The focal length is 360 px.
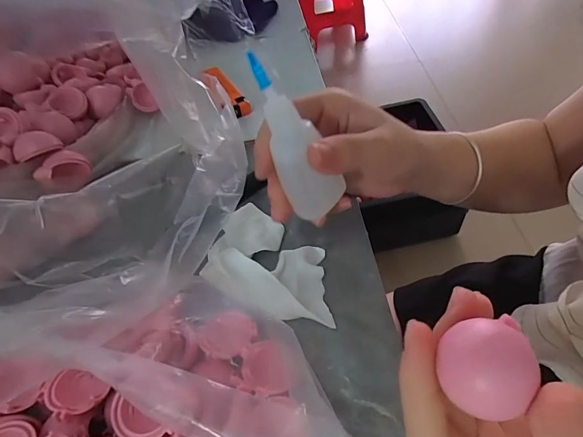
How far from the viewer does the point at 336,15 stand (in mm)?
1956

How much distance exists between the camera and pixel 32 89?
33.5cm

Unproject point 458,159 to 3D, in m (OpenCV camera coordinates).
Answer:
(0.132, -0.046, 0.279)

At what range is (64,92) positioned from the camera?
1.020 feet

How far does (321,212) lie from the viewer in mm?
207

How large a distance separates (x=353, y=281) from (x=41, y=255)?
0.689ft

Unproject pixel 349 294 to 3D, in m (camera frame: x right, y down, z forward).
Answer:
(0.038, 0.049, 0.230)

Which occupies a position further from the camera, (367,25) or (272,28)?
(367,25)

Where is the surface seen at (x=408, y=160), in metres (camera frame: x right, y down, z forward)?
(0.072, -0.035, 0.218)

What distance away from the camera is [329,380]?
199 mm

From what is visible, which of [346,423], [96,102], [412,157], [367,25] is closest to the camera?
[346,423]

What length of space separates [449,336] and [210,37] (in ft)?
1.412

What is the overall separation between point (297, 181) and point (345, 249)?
0.073 meters

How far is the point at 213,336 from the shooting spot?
20.5 centimetres

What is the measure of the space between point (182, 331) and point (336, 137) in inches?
5.30

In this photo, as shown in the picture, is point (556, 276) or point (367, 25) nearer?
point (556, 276)

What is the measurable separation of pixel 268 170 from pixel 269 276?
66 millimetres

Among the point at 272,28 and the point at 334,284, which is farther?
the point at 272,28

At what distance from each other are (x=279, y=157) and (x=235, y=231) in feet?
0.259

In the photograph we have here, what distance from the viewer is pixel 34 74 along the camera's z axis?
33.1 centimetres

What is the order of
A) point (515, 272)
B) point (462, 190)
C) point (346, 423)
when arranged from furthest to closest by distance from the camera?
point (515, 272), point (462, 190), point (346, 423)

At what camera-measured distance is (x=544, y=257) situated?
0.380 meters

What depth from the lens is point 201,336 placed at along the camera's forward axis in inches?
8.04
